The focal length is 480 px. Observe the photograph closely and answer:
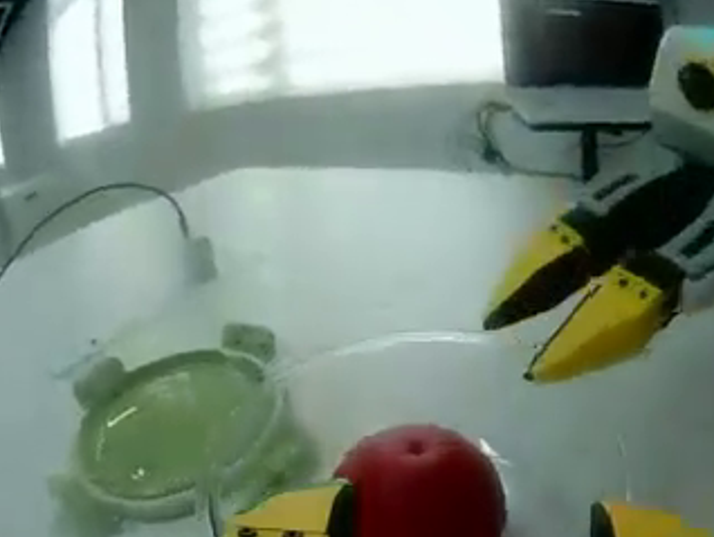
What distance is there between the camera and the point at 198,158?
87.31 inches

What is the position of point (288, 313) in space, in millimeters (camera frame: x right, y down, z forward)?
(-63, 40, 430)

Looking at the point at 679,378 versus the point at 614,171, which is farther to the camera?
the point at 679,378

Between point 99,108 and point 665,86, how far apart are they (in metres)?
3.411

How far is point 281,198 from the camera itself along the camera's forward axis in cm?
85.8

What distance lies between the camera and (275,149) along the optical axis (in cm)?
187.2

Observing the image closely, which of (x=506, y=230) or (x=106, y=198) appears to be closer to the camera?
(x=506, y=230)

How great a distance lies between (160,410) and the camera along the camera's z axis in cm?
30.9

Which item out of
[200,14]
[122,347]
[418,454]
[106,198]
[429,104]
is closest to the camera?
[418,454]

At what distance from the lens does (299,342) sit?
0.377m

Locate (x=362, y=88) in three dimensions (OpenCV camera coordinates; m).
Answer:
(-0.004, -0.599, 1.523)

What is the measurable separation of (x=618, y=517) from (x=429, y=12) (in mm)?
1463

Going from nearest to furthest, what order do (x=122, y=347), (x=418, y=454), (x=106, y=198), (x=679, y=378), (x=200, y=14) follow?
1. (x=418, y=454)
2. (x=679, y=378)
3. (x=122, y=347)
4. (x=200, y=14)
5. (x=106, y=198)

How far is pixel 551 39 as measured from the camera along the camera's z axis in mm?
804

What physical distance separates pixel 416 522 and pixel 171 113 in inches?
98.21

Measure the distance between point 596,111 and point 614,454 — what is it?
62.5 cm

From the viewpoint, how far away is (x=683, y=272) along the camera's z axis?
14.6 cm

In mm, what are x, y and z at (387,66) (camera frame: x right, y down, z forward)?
(70, -648, 1436)

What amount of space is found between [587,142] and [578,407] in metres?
0.846

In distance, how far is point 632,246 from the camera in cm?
20.0

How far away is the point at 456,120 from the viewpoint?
135.4 centimetres

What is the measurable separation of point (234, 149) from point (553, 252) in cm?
201.4

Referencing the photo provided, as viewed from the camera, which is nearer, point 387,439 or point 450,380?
point 387,439
